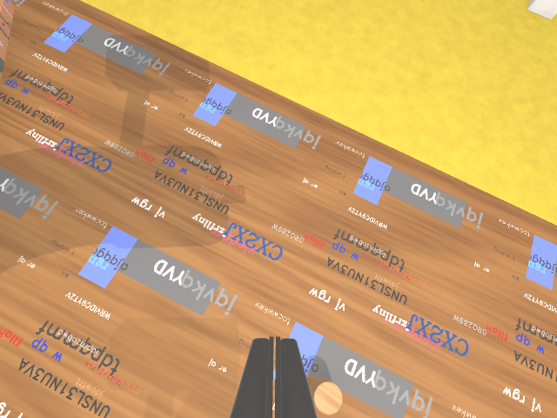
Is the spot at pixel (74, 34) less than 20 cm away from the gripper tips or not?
Nope.
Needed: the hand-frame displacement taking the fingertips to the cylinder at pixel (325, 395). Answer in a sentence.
3.1 cm to the right, 10.0 cm down and 7.0 cm forward to get there.
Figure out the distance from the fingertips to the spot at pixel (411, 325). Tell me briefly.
Around 17.6 cm to the spot at pixel (411, 325).
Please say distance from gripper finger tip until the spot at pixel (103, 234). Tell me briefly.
Roughly 19.2 cm.
